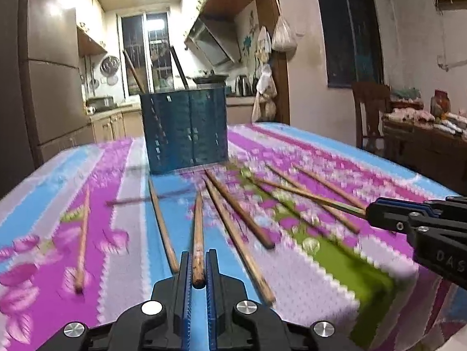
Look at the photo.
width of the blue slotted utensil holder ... 14.4 cm.
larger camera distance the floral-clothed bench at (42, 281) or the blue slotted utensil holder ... The blue slotted utensil holder.
